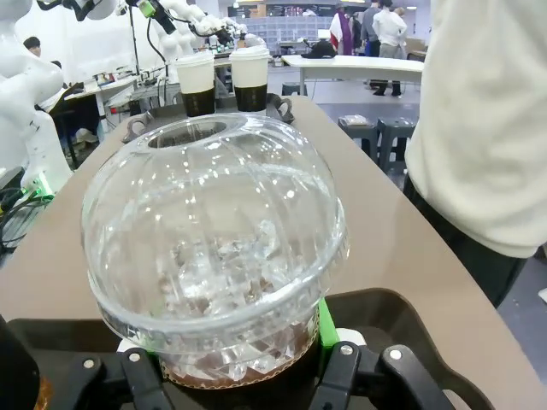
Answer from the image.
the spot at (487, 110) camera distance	0.302 m
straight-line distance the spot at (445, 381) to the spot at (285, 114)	0.664 m
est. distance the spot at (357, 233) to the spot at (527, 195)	0.235 m
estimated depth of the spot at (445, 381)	0.171 m
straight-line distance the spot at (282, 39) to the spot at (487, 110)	6.696 m
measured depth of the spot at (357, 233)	0.355 m
